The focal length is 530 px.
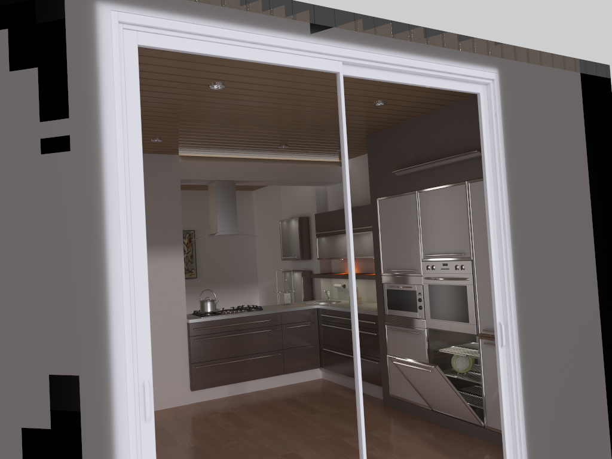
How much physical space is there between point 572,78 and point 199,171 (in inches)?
149

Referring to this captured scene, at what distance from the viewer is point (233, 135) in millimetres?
5056

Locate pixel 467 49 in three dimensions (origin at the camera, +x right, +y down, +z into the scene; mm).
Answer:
(969, -1081, 3189)

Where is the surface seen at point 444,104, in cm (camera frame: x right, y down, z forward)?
(114, -103, 435)

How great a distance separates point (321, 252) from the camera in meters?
6.81

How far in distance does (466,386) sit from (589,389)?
1.45 meters

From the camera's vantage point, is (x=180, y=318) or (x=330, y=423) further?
(x=180, y=318)

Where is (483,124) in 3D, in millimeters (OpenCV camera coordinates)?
(1101, -652, 3293)

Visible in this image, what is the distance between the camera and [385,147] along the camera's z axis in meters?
5.12

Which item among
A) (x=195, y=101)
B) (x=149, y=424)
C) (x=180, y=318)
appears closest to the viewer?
(x=149, y=424)

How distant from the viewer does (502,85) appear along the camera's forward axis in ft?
10.9

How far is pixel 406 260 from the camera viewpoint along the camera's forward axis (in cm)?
491

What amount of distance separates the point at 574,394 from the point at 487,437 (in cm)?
92

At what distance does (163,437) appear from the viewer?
4675mm

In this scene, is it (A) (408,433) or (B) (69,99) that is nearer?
(B) (69,99)

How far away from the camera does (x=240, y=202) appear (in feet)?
30.5

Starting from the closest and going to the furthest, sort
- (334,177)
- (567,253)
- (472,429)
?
(567,253) < (472,429) < (334,177)

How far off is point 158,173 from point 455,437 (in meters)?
3.87

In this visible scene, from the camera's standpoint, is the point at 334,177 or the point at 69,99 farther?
the point at 334,177

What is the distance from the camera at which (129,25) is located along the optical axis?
225 cm

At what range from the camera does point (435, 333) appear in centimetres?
474

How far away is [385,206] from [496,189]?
1.93m

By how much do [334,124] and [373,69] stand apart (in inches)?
76.0
